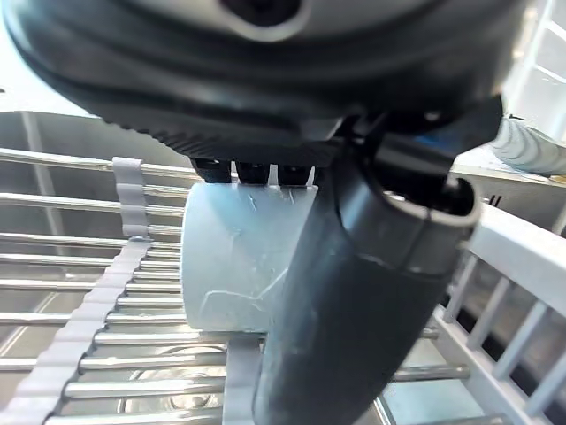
How far off is pixel (295, 351) from whoever took this picture? Report lengths in mm. No need to be exact. Format: JSON
Answer:
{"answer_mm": 68}
Which is closest to the camera between pixel (225, 336) and pixel (127, 27)? Format: JSON
Answer:
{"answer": "pixel (127, 27)"}
Please verify whether the lens is less than 24 millimetres from pixel (136, 92). Format: JSON
Answer:
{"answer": false}
Determine whether pixel (310, 303) is located at a distance greater than 40 millimetres from the camera. Format: JSON
Answer:
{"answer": true}
Tell me the distance between pixel (452, 118) and pixel (225, 336). Report lengths in mm. No need to be exact. Format: JSON
Answer:
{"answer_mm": 119}
If I'm looking through this camera, how far away is pixel (452, 118)? Report lengths in mm. No need to be exact. Format: JSON
Answer:
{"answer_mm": 51}
Could you estimate how far pixel (112, 118) is from the camera? Report lengths in mm. No need to be exact. Format: JSON
Answer:
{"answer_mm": 55}
